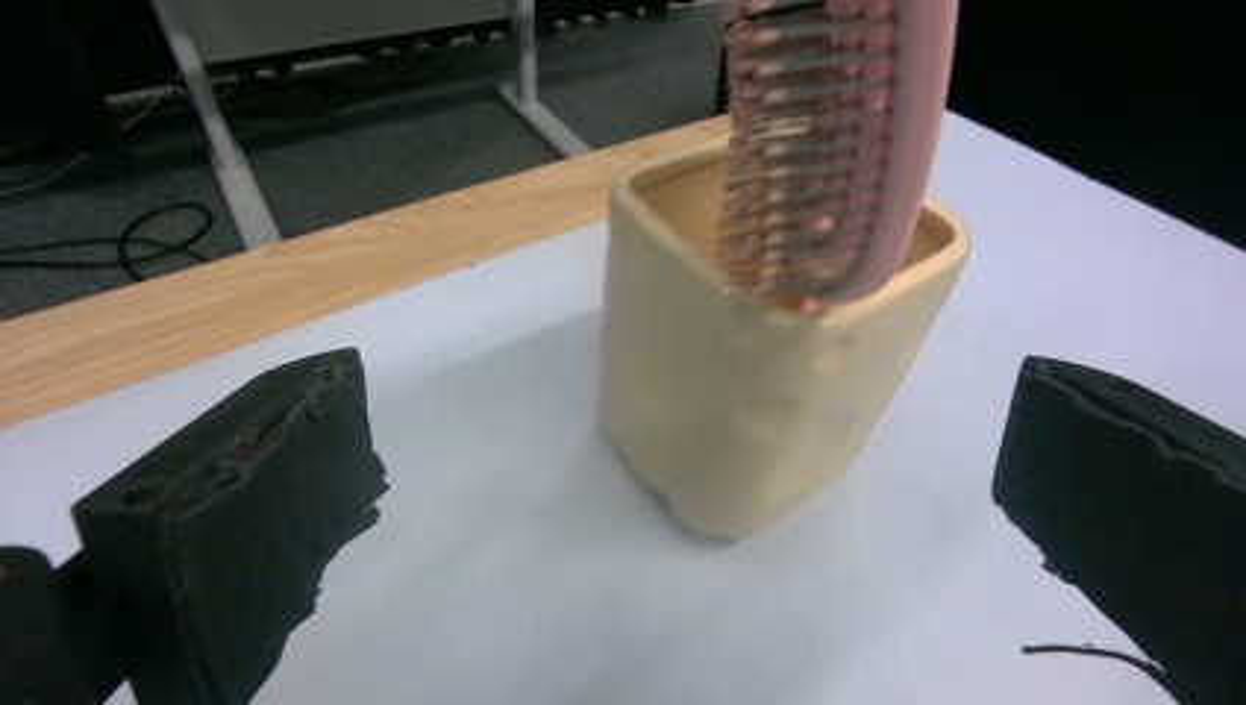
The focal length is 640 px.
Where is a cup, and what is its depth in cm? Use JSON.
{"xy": [765, 365], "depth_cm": 15.5}
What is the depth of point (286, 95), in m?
1.717
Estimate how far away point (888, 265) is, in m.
0.119
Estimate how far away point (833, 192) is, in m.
0.110
